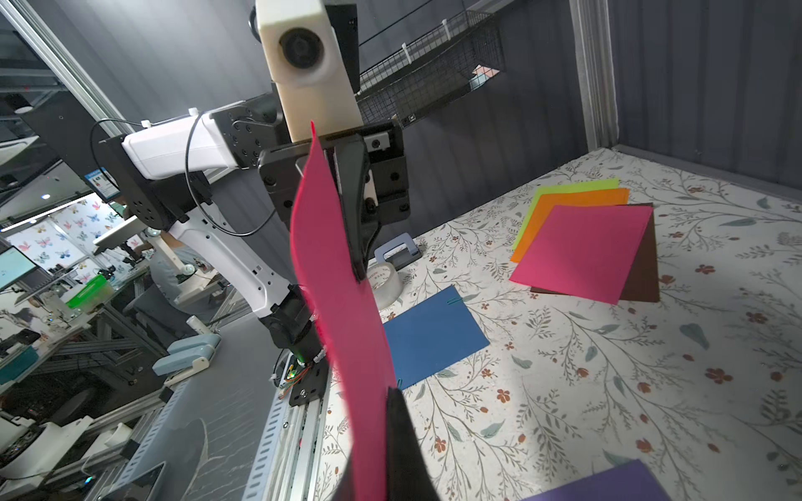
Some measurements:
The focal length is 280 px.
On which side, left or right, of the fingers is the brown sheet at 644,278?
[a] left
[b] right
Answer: [b]
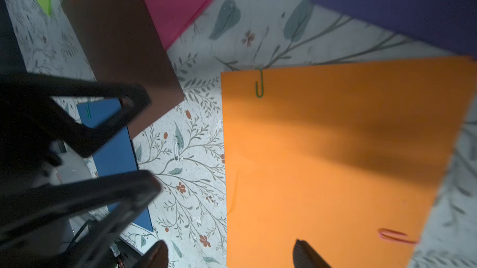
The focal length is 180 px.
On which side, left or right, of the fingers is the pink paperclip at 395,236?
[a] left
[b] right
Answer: [b]
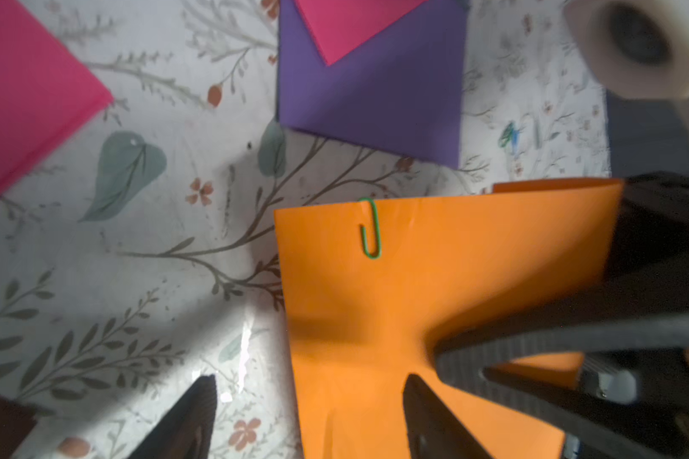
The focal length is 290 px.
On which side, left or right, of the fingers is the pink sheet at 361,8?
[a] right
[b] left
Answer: [a]
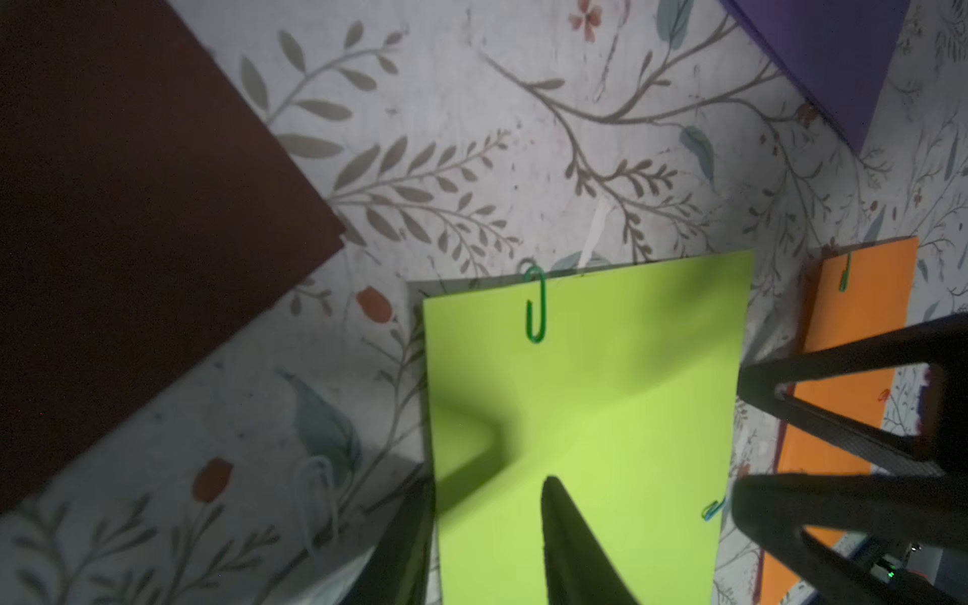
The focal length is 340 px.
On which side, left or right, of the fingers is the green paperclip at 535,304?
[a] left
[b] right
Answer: [b]
